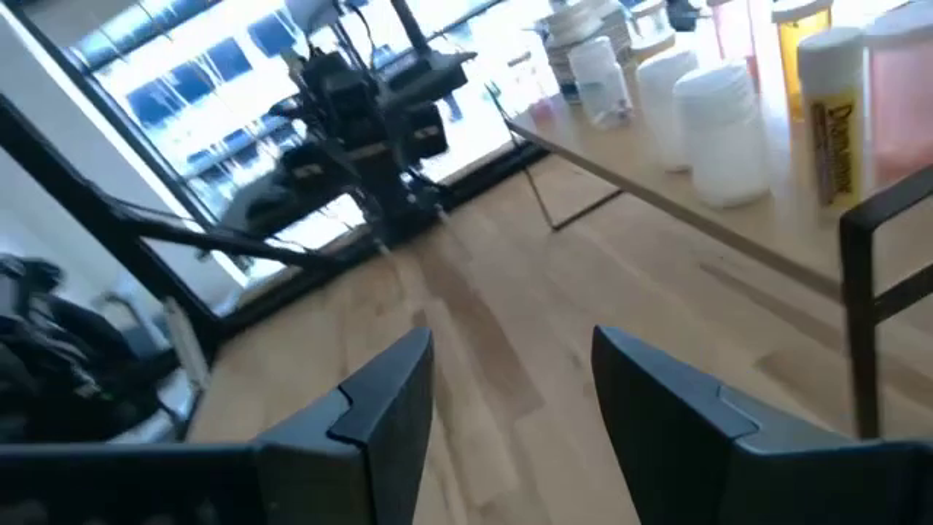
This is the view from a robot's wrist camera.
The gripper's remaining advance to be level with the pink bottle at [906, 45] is 9.8 cm.
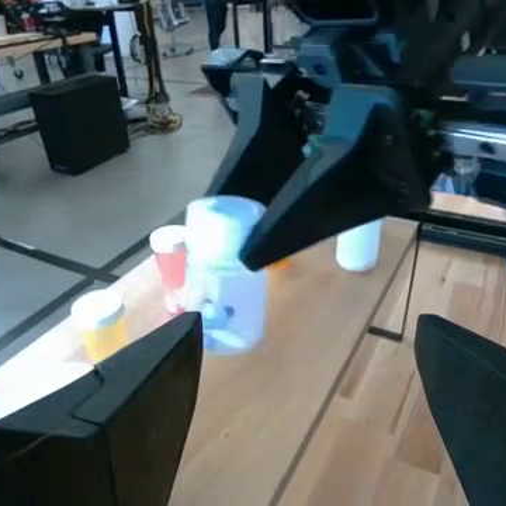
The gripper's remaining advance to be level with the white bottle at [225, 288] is 6.9 cm.
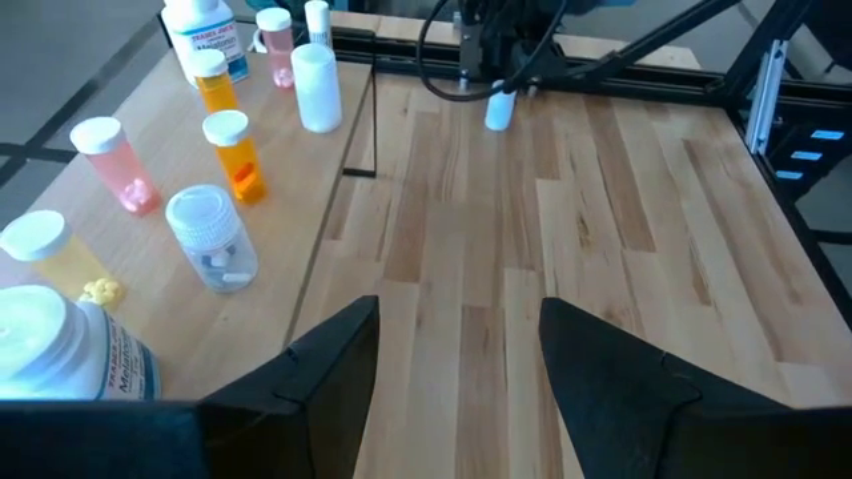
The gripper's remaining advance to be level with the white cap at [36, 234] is 9.8 cm.
